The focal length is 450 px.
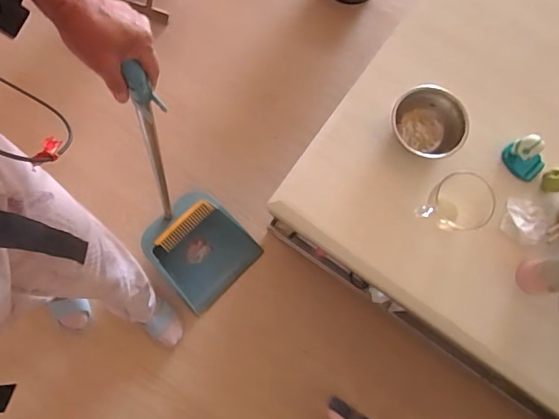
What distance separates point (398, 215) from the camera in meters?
0.929

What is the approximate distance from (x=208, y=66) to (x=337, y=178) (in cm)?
72.3

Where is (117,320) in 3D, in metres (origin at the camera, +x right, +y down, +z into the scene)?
(-0.444, 0.304, 1.179)

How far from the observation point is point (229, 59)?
1.442m

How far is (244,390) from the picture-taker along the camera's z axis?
1195mm

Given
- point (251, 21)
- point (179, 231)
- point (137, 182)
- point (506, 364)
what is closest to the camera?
point (506, 364)

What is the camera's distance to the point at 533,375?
850 millimetres

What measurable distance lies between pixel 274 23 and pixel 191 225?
77.7 centimetres

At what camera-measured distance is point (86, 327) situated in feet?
3.826

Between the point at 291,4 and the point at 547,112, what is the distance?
2.918 feet

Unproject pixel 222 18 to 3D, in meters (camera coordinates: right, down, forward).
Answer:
(-0.191, -0.629, 1.485)

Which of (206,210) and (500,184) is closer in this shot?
(500,184)

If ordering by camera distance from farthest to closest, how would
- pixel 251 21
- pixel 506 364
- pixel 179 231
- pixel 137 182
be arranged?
pixel 251 21, pixel 137 182, pixel 179 231, pixel 506 364

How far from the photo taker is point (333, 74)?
1471 millimetres

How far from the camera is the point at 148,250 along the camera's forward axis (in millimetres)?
1146

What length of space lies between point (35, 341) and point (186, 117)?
75.7 cm

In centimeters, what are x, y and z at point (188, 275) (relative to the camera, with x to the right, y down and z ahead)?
(-25.8, 18.8, 123.5)

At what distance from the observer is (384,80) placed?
3.144ft

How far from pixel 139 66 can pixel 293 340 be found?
0.945m

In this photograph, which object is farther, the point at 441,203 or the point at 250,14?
the point at 250,14

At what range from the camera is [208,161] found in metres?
1.329

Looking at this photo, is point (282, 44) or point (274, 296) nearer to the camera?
point (274, 296)

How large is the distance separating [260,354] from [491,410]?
607 millimetres
